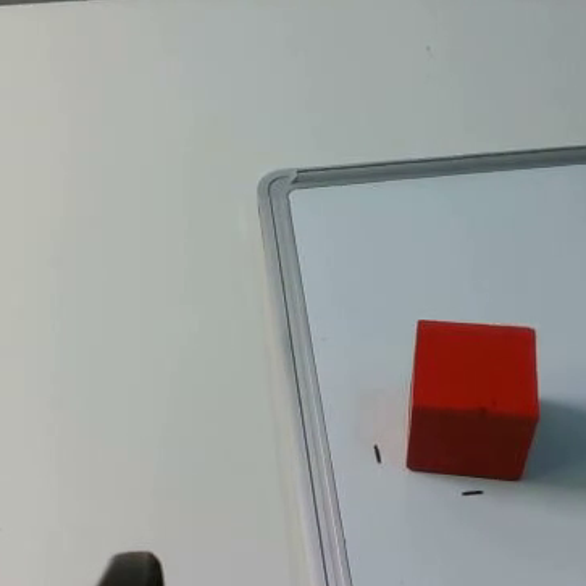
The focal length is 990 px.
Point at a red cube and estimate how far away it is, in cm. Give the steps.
Position in the image: (475, 383)
Edges: (470, 475), (480, 325)
Size in the image = √((480 - 470)² + (475 - 325)²) = 150 px
Real size ≈ 6.7 cm
Depth = focal length × real size / size in the image = 990 × 6.7 / 150 = 44.2 cm
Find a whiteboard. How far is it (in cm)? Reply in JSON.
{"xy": [565, 585], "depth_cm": 40.9}
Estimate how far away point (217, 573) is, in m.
0.42
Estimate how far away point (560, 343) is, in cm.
49.5
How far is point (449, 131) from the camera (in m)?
0.62
